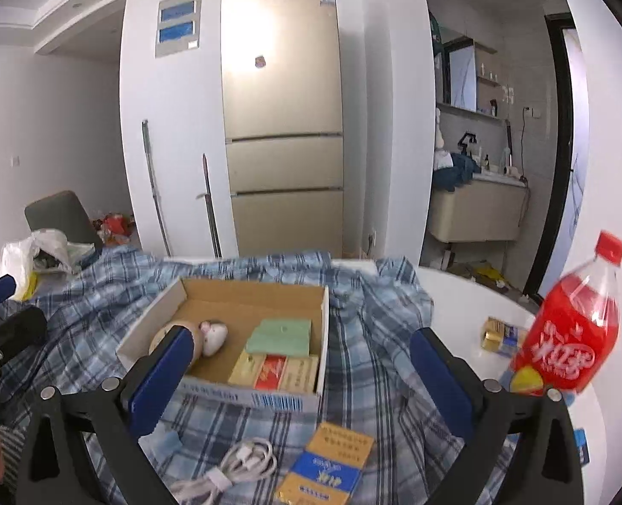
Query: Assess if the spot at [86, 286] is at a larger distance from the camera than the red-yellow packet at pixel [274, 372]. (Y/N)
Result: Y
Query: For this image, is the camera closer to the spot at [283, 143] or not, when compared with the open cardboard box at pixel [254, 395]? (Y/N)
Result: N
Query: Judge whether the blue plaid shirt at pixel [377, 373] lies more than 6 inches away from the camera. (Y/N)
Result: Y
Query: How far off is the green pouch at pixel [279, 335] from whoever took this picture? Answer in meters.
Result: 0.308 meters
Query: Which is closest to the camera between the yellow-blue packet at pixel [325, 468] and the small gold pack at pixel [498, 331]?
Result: The yellow-blue packet
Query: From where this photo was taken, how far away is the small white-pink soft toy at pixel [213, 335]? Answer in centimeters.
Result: 29.8 centimeters
